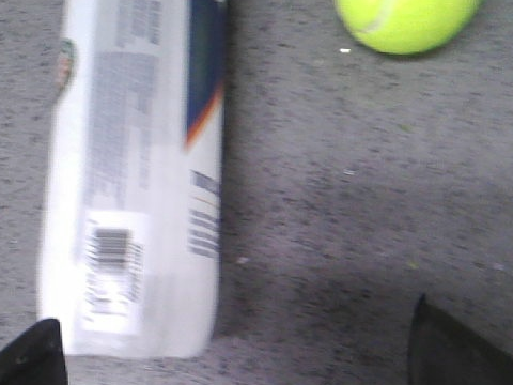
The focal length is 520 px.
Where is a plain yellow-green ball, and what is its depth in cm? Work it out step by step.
Pixel: (403, 8)
Opposite edges: (336, 8), (477, 8)
Size in the image = 477 - 336 = 141 px
True size ≈ 6.5 cm
Distance from the camera = focal length * true size / size in the image = 520 * 6.5 / 141 = 24.0 cm
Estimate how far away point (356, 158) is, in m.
0.271
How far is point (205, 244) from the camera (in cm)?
21.8
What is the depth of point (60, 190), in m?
0.211
